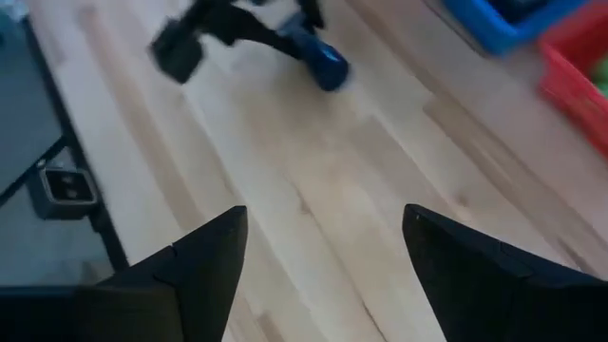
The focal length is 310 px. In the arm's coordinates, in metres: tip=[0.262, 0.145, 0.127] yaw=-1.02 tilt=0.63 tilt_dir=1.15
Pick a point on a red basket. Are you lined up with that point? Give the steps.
Red basket: at (575, 41)
Going straight down, the gripper lands at: (384, 219)
Gap right in the picture ≈ 0.119 m
Gap up in the picture ≈ 0.104 m
Picture right, in the arm's axes = (cos(yaw), sin(yaw)) = (cos(-1.02), sin(-1.02)) = (0.523, -0.852)
Picture up, in the arm's axes = (-sin(yaw), cos(yaw)) = (0.852, 0.523)
Move = gap right × picture right + gap up × picture up = 0.119 × (0.523, -0.852) + 0.104 × (0.852, 0.523) = (0.151, -0.047) m
Target = tip + move = (0.262, 0.145) + (0.151, -0.047) = (0.413, 0.098) m
Length of the move = √(0.151² + (-0.047)²) = 0.158 m
Lined up (within 0.02 m)? 0.158 ≥ 0.02, so no
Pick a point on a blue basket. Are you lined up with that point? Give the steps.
Blue basket: at (499, 34)
Going straight down, the gripper lands at: (384, 219)
Gap right in the picture ≈ 0.081 m
Gap up in the picture ≈ 0.116 m
Picture right, in the arm's axes = (cos(yaw), sin(yaw)) = (cos(-1.02), sin(-1.02)) = (0.523, -0.852)
Picture up, in the arm's axes = (-sin(yaw), cos(yaw)) = (0.852, 0.523)
Move = gap right × picture right + gap up × picture up = 0.081 × (0.523, -0.852) + 0.116 × (0.852, 0.523) = (0.141, -0.008) m
Target = tip + move = (0.262, 0.145) + (0.141, -0.008) = (0.403, 0.137) m
Length of the move = √(0.141² + (-0.008)²) = 0.141 m
Lined up (within 0.02 m)? 0.141 ≥ 0.02, so no
